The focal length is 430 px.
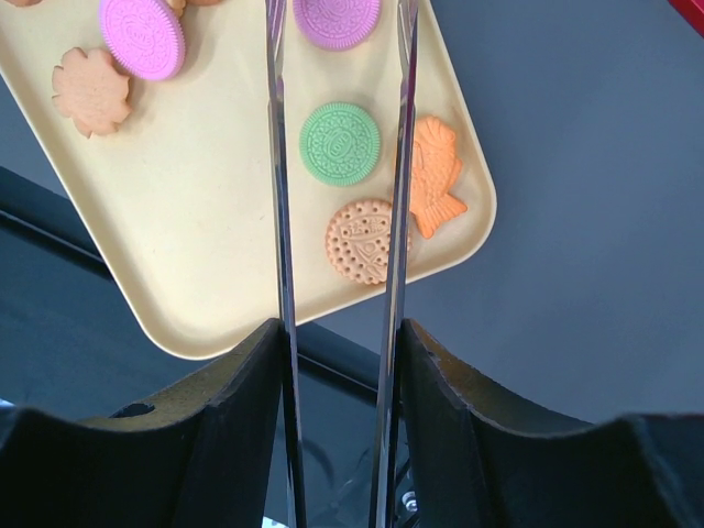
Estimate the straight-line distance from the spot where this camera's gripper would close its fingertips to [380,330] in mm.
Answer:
122

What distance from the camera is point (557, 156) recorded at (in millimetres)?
235

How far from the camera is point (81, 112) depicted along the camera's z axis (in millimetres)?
229

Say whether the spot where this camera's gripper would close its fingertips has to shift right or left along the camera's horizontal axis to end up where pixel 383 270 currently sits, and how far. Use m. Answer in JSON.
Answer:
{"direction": "right", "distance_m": 0.021}

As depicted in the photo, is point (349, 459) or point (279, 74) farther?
point (349, 459)

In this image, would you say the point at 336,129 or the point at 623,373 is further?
the point at 623,373

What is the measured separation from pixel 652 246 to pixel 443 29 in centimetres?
16.9

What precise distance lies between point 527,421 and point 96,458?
0.187 feet

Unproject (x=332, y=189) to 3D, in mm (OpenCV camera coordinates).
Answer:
(-11, -44, 245)

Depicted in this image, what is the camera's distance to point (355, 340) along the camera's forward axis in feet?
0.89

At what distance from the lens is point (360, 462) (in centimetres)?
28.8

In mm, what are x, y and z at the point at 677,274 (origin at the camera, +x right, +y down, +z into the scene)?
(188, 4, 246)

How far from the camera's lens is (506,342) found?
0.26 metres

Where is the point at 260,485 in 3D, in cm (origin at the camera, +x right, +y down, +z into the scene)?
(-2.2, 5.2, 10.2)

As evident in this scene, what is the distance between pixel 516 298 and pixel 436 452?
18.9cm

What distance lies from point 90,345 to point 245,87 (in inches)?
7.63

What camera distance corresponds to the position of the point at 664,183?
234 millimetres

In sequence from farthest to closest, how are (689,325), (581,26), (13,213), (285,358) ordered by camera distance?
(13,213) > (689,325) > (581,26) > (285,358)

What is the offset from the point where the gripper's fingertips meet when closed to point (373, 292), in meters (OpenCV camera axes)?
(0.016, -0.006, 0.099)

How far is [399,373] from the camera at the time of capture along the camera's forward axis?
13.8 cm

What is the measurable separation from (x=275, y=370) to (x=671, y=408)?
27.4cm

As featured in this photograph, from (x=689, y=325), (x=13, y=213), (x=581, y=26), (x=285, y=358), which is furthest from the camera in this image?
(x=13, y=213)

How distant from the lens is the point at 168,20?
20.7 centimetres

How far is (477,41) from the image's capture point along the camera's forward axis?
22.3cm

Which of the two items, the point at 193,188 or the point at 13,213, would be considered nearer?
the point at 193,188

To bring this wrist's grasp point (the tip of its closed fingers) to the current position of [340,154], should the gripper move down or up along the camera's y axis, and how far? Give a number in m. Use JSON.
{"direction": "up", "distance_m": 0.081}

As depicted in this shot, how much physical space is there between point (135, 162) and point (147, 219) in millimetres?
33
